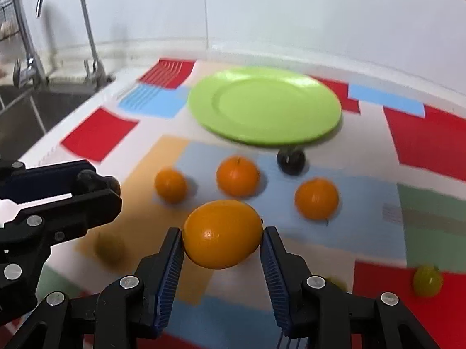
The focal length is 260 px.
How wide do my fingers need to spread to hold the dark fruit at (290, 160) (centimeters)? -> 2.8cm.
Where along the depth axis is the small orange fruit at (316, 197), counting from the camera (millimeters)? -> 199mm.
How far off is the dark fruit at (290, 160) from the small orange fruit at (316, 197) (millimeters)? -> 58mm.
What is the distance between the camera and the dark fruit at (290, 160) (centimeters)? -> 24.7cm.
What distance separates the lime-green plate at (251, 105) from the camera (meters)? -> 0.361m.
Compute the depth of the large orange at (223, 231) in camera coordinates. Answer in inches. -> 4.0in.
